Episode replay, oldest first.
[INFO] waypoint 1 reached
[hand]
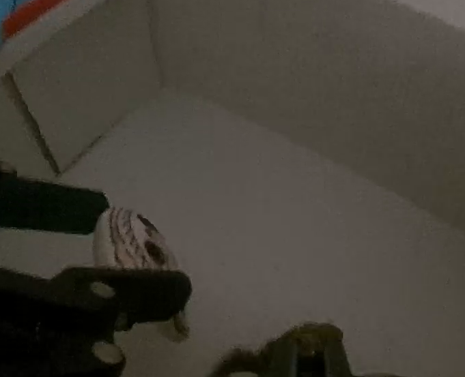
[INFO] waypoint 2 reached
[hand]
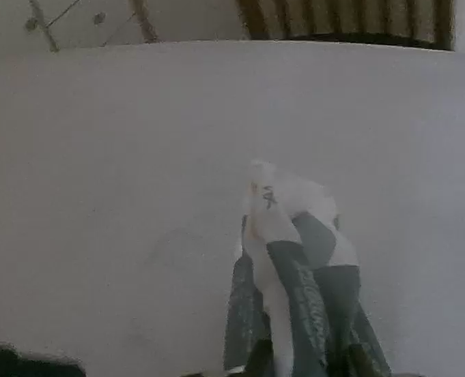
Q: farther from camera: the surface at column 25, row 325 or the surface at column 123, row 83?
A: the surface at column 123, row 83
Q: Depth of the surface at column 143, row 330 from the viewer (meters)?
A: 0.233 m
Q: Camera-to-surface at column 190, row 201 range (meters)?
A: 0.283 m
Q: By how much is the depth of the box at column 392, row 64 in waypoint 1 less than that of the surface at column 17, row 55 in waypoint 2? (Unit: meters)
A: 0.689 m
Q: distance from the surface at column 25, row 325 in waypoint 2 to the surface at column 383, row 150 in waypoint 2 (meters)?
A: 0.219 m
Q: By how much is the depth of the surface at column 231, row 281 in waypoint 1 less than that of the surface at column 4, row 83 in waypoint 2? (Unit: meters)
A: 0.264 m
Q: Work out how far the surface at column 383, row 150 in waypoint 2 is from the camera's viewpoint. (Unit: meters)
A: 0.270 m
